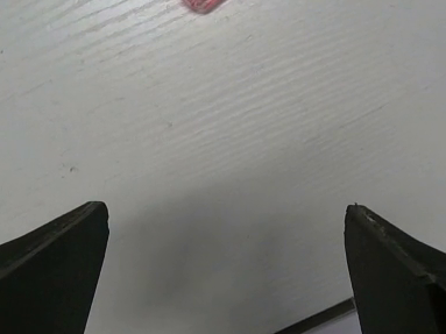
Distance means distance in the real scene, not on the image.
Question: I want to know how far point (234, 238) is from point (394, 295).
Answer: 0.154 m

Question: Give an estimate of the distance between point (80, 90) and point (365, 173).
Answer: 0.155 m

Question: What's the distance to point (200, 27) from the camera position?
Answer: 0.226 m

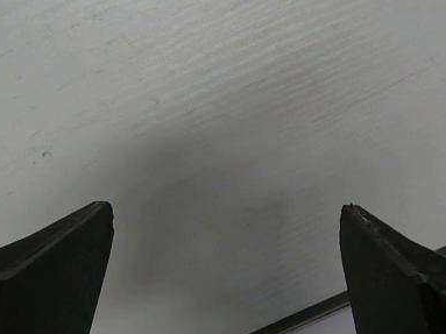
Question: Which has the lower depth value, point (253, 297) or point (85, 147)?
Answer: point (85, 147)

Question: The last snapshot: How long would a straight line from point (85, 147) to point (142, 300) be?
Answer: 0.085 m

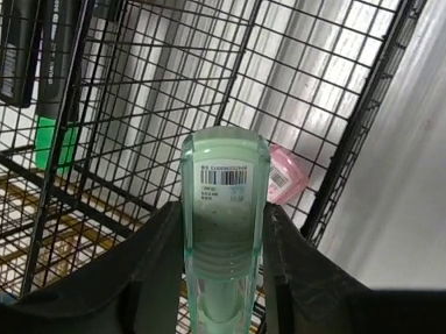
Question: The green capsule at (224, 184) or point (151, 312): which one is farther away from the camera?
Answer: the green capsule at (224, 184)

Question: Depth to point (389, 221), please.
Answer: 0.250 m

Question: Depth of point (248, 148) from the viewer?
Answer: 0.126 m

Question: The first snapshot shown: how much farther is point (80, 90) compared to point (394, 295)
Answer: 0.132 m

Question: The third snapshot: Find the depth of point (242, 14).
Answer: 0.260 m

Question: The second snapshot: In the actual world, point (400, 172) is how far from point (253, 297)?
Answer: 0.098 m

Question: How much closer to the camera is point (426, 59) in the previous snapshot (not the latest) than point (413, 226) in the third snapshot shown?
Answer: 0.044 m

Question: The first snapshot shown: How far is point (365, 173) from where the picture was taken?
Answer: 0.244 m

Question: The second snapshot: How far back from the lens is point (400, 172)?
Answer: 0.219 m

